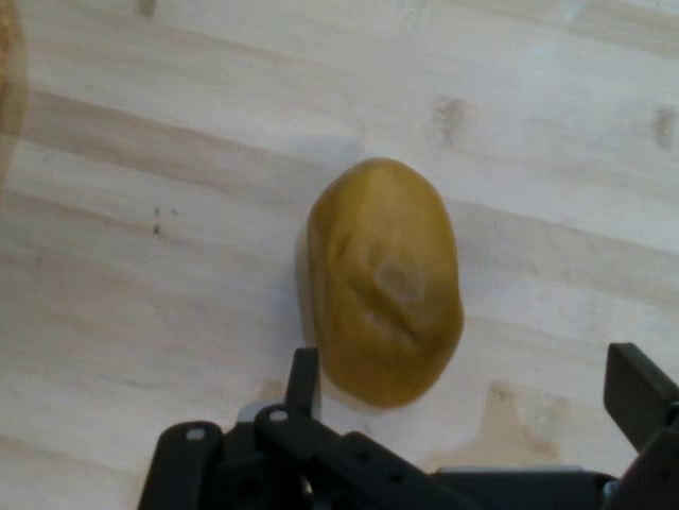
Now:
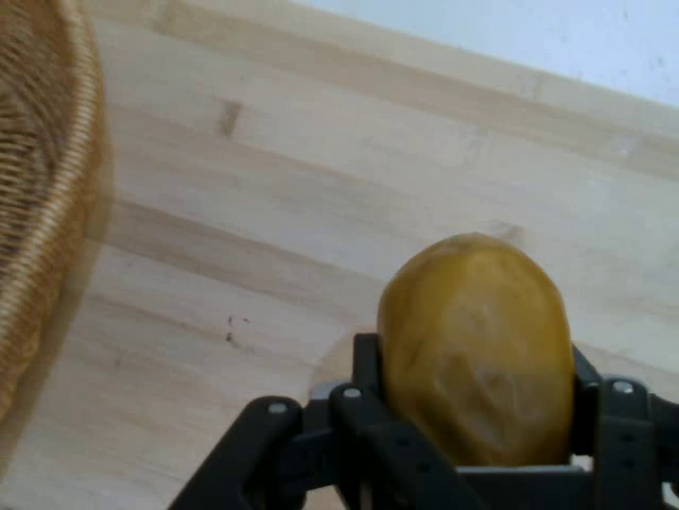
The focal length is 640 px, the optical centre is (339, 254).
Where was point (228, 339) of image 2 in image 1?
[156, 232]
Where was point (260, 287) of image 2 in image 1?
[189, 176]
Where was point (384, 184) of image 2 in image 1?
[317, 62]
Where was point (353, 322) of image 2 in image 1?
[288, 207]
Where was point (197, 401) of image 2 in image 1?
[128, 295]
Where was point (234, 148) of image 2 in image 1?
[154, 30]
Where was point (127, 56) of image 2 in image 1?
out of view
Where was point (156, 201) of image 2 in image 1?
[71, 91]
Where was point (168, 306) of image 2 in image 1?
[91, 200]
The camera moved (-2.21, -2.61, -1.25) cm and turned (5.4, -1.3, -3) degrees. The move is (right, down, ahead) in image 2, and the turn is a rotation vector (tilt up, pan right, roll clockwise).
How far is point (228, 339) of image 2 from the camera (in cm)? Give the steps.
Same point in image 1: (156, 232)
Lens distortion: small
Corrected for the turn = (156, 232) rotated by (-5.4, 1.3, 3) degrees = (171, 283)
Disparity in x = 171 - 228 = -57 px
Pixels from centre = 171 - 339 = -168 px
Depth = (focal length * move right - pixels from centre * move ahead) / disparity = (640 * (-2.21) - (-168) * (-1.25)) / (-57) = (-1414.4 - 210) / (-57) = -1624.4 / (-57) = 28.5 cm
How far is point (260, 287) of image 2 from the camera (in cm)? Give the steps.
Same point in image 1: (189, 176)
Lens distortion: small
Corrected for the turn = (189, 176) rotated by (-5.4, 1.3, 3) degrees = (208, 230)
Disparity in y = 230 - 287 = -57 px
Pixels from centre = 230 - 254 = -24 px
Depth = (focal length * move down - pixels from centre * move ahead) / disparity = (640 * (-2.61) - (-24) * (-1.25)) / (-57) = (-1670.4 - 30) / (-57) = -1700.4 / (-57) = 29.8 cm
